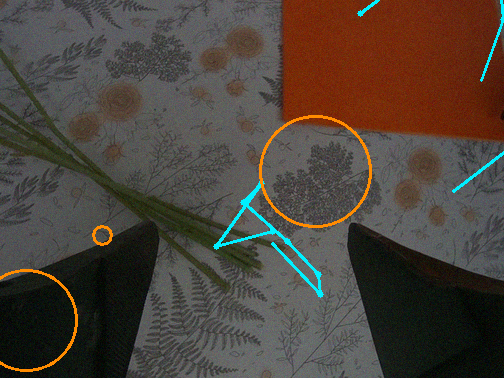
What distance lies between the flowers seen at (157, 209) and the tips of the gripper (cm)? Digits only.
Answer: 15.0
